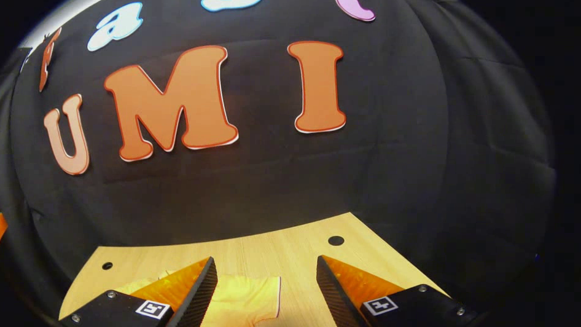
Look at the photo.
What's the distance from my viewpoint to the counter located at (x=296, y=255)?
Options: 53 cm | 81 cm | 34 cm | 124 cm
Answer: 53 cm
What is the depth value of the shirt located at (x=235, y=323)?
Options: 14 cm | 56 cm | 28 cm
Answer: 28 cm
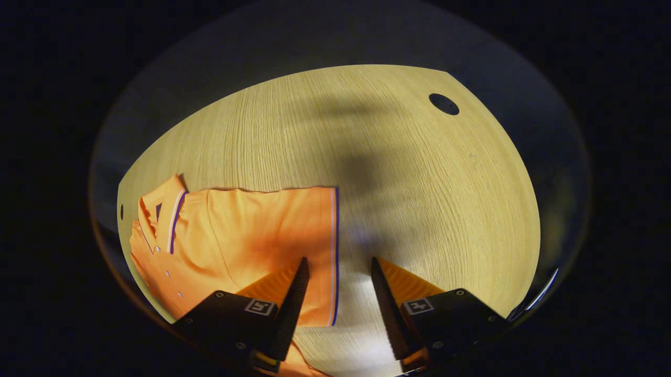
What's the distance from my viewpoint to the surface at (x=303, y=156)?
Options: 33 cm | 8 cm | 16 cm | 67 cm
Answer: 16 cm
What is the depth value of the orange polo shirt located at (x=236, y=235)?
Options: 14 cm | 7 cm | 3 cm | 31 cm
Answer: 14 cm
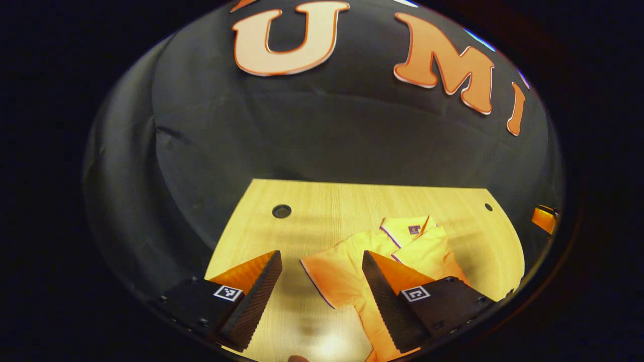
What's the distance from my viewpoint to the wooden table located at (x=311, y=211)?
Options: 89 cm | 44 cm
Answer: 44 cm
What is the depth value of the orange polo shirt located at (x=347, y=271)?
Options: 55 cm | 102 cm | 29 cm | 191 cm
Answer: 29 cm
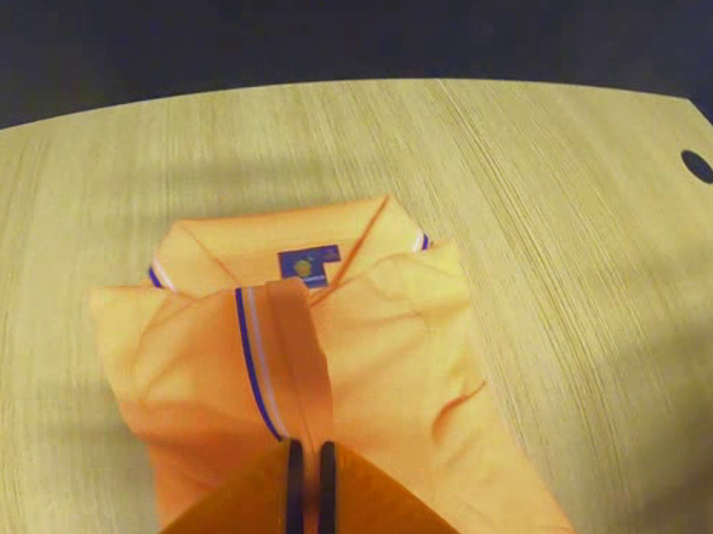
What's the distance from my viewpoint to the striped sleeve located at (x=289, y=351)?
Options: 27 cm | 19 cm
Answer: 19 cm
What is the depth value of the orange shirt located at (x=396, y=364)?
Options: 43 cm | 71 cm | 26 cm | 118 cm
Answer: 26 cm
